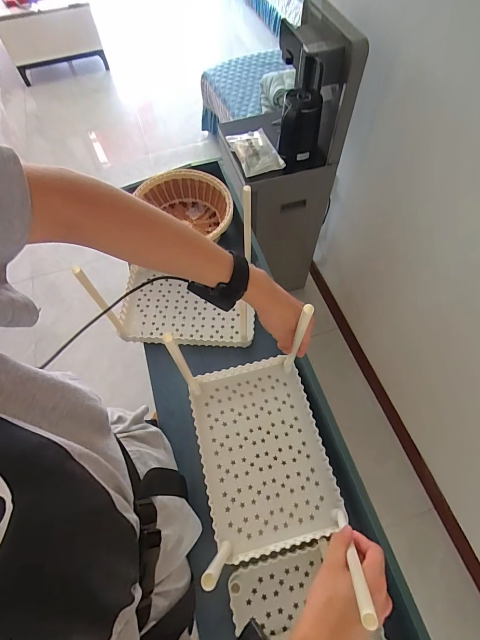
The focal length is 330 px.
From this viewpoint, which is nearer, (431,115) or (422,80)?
(422,80)

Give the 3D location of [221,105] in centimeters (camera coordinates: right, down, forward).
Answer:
(-12.3, -138.9, 214.4)

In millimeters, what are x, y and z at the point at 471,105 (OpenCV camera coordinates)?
(720, -668, 1032)

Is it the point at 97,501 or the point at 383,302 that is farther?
the point at 383,302

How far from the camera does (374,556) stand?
1.221ft

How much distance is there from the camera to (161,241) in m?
0.343

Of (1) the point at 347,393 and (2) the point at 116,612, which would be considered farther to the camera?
(1) the point at 347,393

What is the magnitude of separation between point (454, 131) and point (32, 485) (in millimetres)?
1459

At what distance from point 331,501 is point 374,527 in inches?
3.09

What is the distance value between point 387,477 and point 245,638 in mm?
1244

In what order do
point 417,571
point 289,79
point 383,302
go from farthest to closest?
point 289,79 > point 383,302 > point 417,571

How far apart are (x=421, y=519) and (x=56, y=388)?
1.431 meters

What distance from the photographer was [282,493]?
0.544m

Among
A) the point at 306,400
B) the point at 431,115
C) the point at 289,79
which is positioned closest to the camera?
the point at 306,400

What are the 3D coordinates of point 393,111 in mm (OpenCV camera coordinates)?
(501, -681, 1083)

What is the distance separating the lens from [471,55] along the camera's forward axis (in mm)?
894

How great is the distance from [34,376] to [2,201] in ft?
0.492

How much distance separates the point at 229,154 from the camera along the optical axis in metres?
1.142

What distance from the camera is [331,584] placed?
1.130 ft

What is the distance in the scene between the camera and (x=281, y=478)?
55.7 centimetres

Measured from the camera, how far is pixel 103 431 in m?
0.367

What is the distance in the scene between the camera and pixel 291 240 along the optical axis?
57.38 inches

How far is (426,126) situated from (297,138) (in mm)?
460
